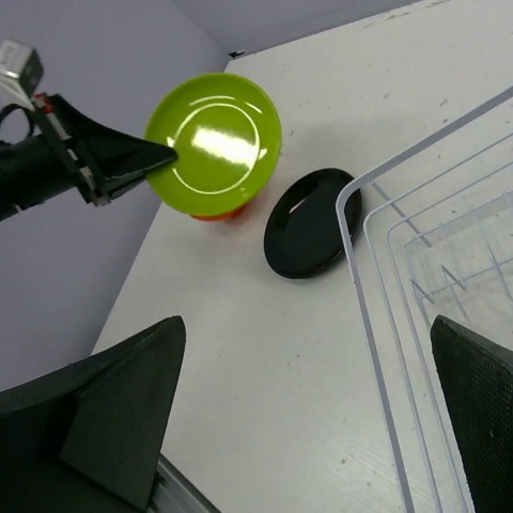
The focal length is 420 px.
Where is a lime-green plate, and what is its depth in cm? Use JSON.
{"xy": [218, 120], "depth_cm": 44.5}
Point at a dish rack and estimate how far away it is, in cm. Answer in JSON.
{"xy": [512, 239], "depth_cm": 37.0}
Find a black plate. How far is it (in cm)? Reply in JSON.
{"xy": [304, 245], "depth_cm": 52.0}
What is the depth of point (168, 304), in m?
0.678
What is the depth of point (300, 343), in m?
0.474
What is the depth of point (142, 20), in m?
0.798
